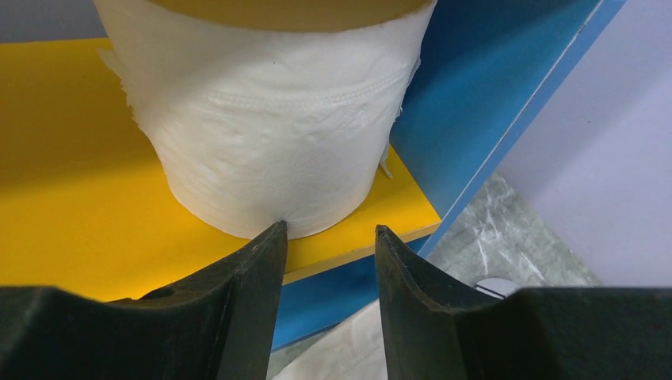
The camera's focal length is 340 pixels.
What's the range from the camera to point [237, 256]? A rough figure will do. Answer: 10 cm
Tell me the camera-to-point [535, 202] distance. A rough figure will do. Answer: 41 cm
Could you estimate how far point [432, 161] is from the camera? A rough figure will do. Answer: 18 cm
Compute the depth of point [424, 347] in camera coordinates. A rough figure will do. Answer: 5 cm
